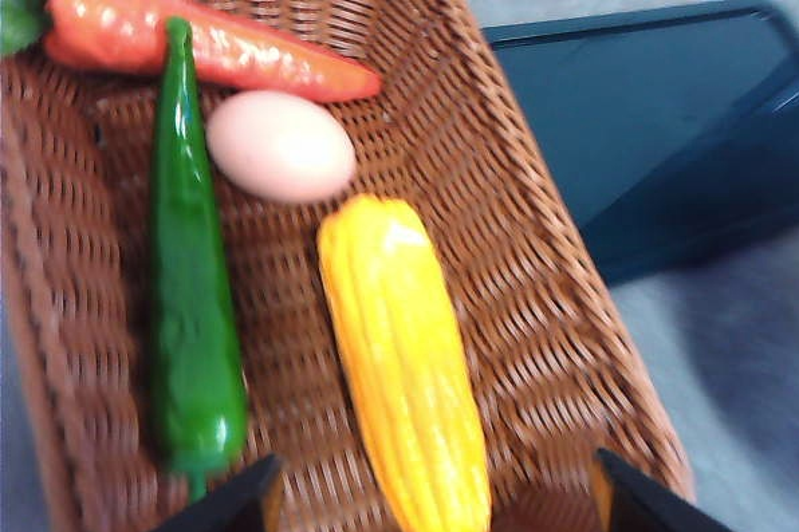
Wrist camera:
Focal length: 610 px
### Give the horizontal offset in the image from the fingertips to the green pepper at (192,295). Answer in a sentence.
It comes to 3.6 inches left.

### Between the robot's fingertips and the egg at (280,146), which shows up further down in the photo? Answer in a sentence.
In the photo, the robot's fingertips appear further down.

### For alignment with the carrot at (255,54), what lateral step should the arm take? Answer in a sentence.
It comes to 3.0 inches left.

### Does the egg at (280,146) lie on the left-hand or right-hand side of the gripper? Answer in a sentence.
Pretty sure it's left.

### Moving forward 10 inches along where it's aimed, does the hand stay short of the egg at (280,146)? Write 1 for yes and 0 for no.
0

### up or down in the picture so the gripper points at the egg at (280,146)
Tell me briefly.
Should be up.

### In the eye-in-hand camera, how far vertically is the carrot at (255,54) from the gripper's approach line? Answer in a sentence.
You need 3.4 inches up.

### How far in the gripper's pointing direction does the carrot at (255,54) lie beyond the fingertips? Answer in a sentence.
The carrot at (255,54) is 6.8 inches ahead.

